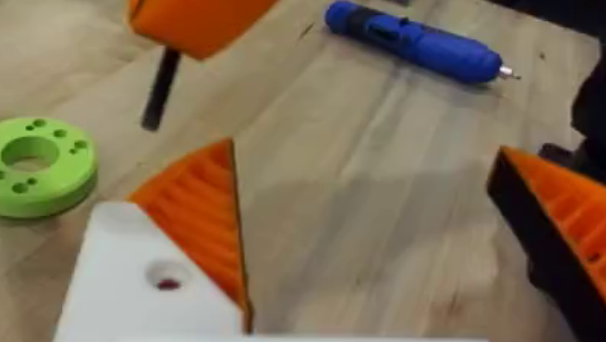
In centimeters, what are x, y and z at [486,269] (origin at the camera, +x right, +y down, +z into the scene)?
(13.1, 7.1, 42.3)

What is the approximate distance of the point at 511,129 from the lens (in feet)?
1.945

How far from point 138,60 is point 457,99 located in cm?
34.0

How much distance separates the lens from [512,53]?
0.750 meters

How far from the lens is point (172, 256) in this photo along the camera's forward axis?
0.160 meters

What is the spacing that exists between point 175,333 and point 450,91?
542 millimetres

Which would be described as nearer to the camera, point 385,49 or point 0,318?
point 0,318

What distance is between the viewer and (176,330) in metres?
0.136

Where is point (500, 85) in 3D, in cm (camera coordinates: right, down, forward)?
(22.7, -10.0, 66.8)

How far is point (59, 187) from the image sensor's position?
344 millimetres

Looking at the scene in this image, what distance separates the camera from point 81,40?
521 mm

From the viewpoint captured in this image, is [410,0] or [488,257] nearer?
[488,257]

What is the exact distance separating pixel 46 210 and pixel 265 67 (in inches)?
11.47

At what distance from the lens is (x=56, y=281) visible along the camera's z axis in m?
0.315

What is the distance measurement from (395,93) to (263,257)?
0.939 feet

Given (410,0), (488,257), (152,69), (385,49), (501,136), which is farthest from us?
(410,0)

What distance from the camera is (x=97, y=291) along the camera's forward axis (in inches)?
5.60

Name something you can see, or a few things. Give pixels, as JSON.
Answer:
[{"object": "flat green ring disc", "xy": [29, 161]}]
